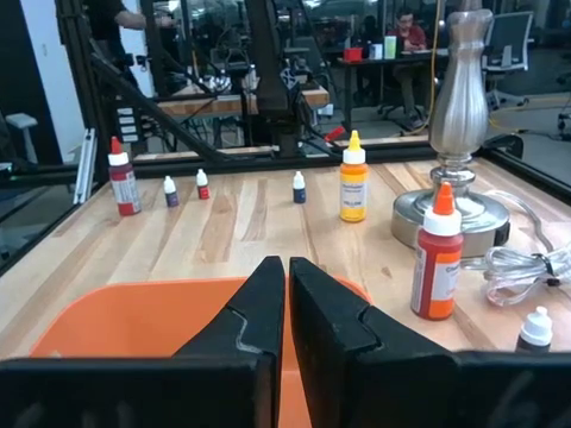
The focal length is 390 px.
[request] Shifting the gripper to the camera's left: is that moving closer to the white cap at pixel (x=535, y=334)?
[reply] no
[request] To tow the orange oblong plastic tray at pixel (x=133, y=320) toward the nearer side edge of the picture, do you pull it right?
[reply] no
